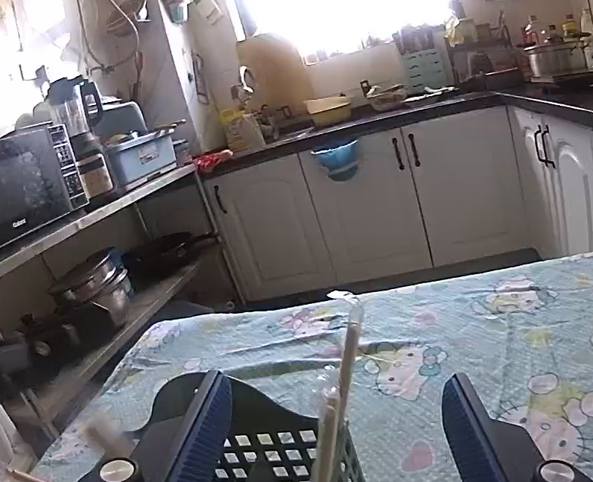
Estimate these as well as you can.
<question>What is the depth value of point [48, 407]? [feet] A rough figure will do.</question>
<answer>3</answer>
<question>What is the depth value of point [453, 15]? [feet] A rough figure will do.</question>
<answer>6</answer>
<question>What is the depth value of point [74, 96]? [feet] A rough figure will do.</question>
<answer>4</answer>
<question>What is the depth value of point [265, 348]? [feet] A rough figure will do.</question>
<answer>2</answer>
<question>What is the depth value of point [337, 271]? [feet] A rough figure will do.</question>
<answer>6</answer>
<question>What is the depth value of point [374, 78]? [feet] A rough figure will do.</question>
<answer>7</answer>
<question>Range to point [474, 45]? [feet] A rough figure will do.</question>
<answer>6</answer>
